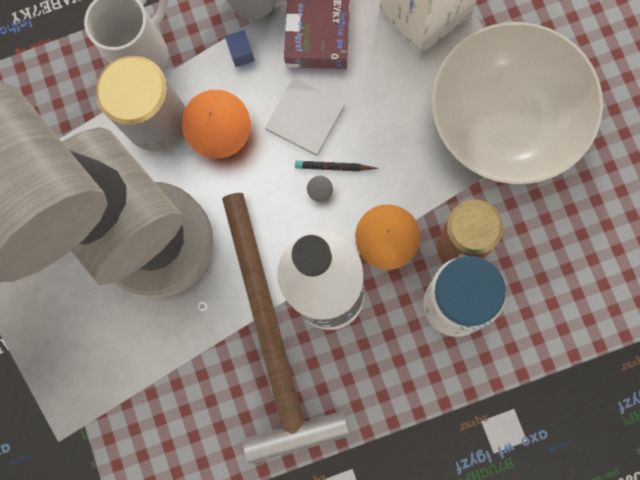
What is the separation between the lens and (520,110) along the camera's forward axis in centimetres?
95.5

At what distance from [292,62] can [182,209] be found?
210 millimetres

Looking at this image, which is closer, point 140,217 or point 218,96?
point 140,217

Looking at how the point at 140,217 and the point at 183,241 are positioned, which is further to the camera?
the point at 183,241

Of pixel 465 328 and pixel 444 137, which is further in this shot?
pixel 444 137

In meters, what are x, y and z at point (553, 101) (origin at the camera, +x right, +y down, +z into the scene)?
(0.261, -0.155, 0.950)

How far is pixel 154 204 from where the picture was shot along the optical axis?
730mm

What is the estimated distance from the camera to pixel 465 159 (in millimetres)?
915

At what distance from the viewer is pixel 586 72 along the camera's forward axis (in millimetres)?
913

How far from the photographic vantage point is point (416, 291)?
0.933 m

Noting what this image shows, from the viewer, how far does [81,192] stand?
570 mm

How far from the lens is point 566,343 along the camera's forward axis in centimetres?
91.4

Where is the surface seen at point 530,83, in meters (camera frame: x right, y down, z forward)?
(0.237, -0.176, 0.958)

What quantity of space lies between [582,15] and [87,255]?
62.0 centimetres

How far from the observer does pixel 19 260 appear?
58.7cm

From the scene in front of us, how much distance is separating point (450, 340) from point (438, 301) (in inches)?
5.75

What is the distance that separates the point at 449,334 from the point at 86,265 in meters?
0.386
